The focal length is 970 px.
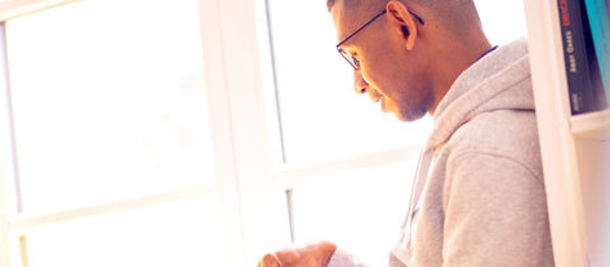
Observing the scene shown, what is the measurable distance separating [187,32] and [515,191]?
1326 millimetres

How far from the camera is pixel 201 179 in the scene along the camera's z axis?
228 cm

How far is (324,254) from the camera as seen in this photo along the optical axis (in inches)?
69.8

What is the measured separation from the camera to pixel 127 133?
2488mm

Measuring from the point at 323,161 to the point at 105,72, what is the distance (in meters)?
0.72

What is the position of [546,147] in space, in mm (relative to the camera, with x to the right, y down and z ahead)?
(306, 18, 1222)

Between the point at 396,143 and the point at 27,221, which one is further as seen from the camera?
the point at 27,221

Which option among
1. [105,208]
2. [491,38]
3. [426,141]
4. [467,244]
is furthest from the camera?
[105,208]

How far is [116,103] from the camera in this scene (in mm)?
2503

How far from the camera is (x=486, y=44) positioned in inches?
65.9

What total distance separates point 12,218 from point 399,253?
53.9 inches

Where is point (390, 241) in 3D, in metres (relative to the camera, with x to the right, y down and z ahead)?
(0.18, 0.23, 2.09)

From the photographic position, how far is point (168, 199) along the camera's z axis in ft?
7.46

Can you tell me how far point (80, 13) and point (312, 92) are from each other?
28.3 inches

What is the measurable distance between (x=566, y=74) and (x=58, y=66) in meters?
1.70

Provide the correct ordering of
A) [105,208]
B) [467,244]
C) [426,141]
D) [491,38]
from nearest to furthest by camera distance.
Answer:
[467,244] → [426,141] → [491,38] → [105,208]

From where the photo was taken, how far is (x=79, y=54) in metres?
2.57

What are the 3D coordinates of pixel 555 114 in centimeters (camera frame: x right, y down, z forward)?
(32, -2, 122)

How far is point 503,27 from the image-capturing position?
200 centimetres

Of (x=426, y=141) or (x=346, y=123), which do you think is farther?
(x=346, y=123)

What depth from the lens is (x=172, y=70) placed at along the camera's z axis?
2418mm

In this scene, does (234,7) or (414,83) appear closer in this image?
(414,83)

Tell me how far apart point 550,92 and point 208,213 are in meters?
1.23
